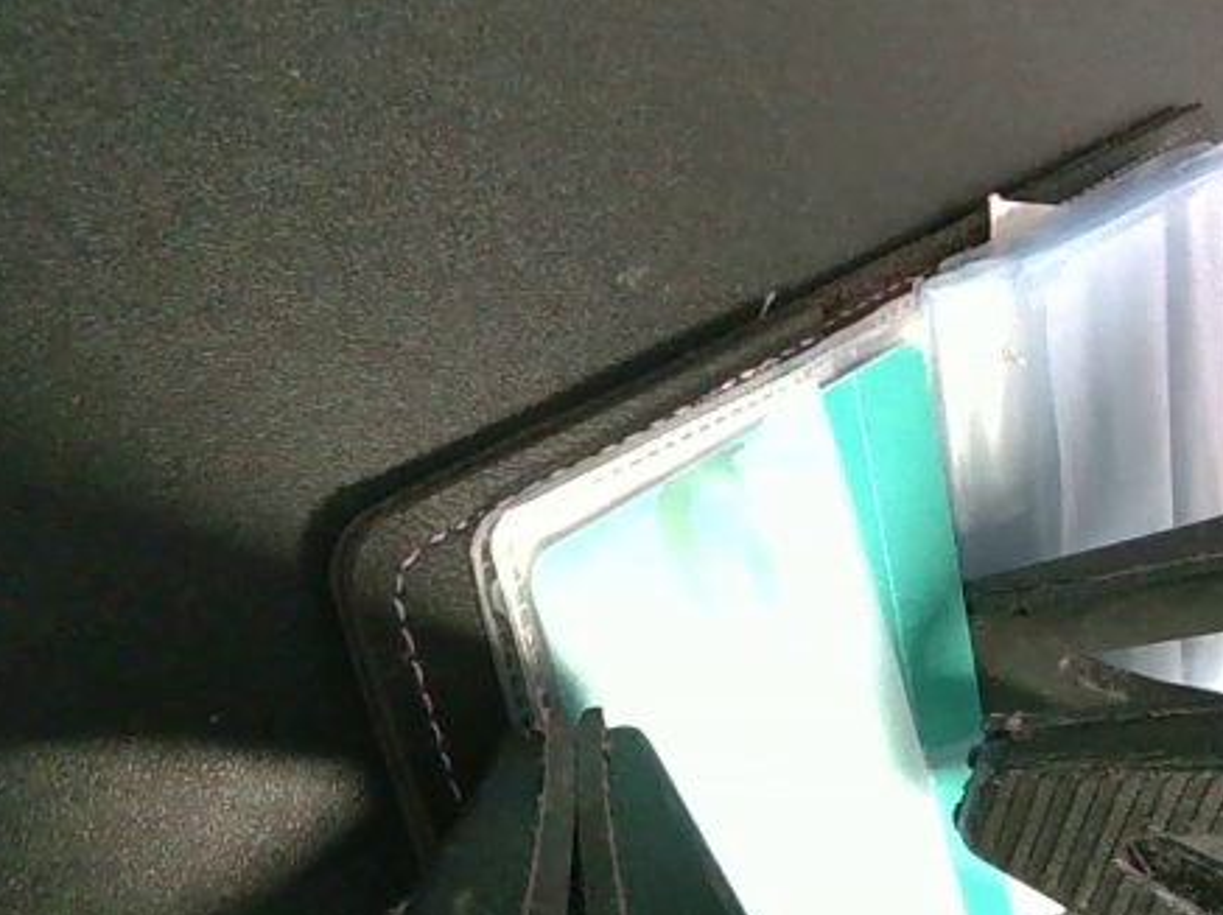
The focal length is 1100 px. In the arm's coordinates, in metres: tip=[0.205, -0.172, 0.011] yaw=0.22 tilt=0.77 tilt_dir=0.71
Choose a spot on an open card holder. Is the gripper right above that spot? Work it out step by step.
Open card holder: pixel (404, 619)
Spot straight below the gripper: (523, 755)
Gap right in the image: about -0.015 m
Gap up in the image: about 0.017 m
Image right, in the arm's axes = (cos(yaw), sin(yaw)) = (cos(0.22), sin(0.22)) = (0.976, 0.218)
Image up, in the arm's axes = (-sin(yaw), cos(yaw)) = (-0.218, 0.976)
Move = gap right * image right + gap up * image up = -0.015 * (0.976, 0.218) + 0.017 * (-0.218, 0.976) = (-0.018, 0.013) m
Goal = tip + move = (0.205, -0.172) + (-0.018, 0.013) = (0.187, -0.159) m
Distance to move = sqrt((-0.018)^2 + 0.013^2) = 0.022 m
Lined up (within 0.02 m)? 0.022 >= 0.02, so no
